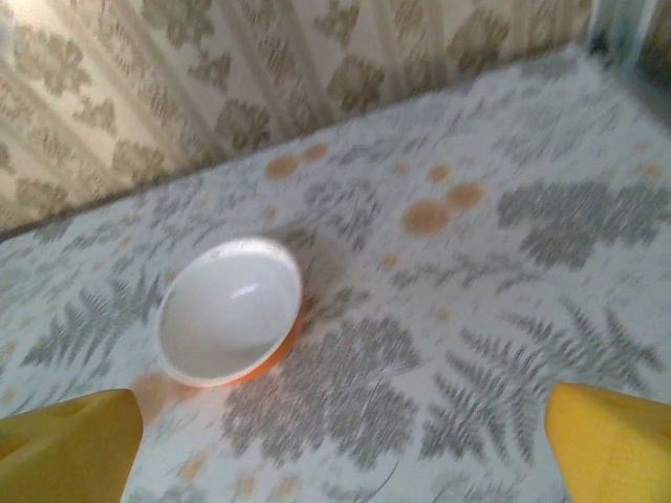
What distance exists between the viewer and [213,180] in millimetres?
476

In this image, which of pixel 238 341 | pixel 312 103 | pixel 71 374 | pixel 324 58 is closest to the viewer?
pixel 238 341

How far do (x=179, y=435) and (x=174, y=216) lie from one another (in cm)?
24.3

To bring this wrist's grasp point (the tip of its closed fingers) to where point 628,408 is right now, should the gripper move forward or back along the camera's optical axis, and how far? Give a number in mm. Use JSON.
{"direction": "back", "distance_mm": 17}

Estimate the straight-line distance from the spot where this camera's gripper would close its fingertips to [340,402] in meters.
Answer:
0.208

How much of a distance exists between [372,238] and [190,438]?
21.6 cm

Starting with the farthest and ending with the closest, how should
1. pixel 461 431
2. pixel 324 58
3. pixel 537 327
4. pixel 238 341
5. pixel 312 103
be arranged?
pixel 312 103, pixel 324 58, pixel 238 341, pixel 537 327, pixel 461 431

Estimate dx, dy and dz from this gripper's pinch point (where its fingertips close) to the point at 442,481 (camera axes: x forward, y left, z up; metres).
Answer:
(0.151, -0.062, -0.103)

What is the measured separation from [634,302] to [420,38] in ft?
1.075

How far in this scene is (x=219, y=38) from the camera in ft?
1.332

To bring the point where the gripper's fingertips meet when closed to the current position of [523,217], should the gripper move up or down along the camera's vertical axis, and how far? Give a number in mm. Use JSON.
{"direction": "up", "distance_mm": 63}

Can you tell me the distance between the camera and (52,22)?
0.377m

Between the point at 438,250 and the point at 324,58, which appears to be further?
the point at 324,58

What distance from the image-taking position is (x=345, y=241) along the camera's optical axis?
371mm

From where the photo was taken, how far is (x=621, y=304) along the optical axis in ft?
0.897

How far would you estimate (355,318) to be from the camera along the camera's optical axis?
1.062ft

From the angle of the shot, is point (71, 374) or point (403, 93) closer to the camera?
point (71, 374)

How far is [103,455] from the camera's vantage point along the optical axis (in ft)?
0.264

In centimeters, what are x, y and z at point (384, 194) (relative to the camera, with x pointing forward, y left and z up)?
(39.1, -4.3, 5.4)

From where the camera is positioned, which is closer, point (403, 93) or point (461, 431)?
point (461, 431)

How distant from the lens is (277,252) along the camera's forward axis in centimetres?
31.5

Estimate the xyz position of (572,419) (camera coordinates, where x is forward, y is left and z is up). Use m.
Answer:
(0.084, -0.049, -0.035)

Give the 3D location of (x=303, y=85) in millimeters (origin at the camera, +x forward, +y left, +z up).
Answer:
(455, 39, 185)

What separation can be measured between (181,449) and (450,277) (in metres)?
0.241

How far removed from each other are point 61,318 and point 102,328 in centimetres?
6.2

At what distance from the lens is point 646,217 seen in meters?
0.304

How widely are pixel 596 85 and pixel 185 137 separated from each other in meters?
0.444
